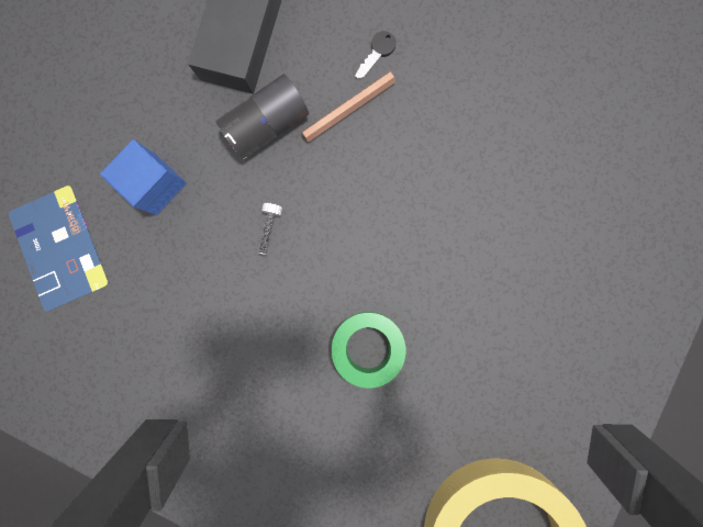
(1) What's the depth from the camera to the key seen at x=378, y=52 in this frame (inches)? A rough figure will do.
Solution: 12 inches
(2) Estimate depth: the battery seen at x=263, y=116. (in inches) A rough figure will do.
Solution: 11 inches
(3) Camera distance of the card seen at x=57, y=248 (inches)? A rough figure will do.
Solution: 12 inches
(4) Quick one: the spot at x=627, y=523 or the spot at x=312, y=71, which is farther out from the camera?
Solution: the spot at x=627, y=523
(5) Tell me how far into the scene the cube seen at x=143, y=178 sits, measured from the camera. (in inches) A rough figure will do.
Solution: 11 inches
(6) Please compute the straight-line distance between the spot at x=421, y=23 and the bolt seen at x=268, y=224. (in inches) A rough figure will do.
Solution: 8 inches
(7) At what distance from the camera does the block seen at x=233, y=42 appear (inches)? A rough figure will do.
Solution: 12 inches
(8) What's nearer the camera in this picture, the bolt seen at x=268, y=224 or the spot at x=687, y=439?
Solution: the bolt seen at x=268, y=224
